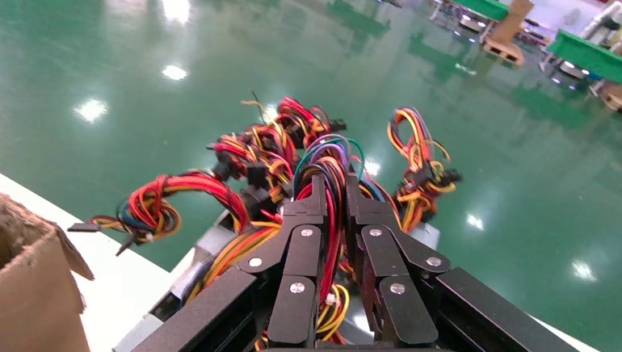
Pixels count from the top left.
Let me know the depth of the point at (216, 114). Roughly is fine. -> 203 centimetres
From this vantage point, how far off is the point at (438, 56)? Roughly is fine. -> 361 centimetres
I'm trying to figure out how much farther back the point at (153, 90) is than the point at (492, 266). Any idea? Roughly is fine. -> 28 centimetres
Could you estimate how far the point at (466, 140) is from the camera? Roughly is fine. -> 255 centimetres
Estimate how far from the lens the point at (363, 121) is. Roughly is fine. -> 238 centimetres
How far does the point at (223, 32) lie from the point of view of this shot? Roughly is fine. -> 278 centimetres
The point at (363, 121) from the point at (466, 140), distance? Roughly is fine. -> 80 centimetres
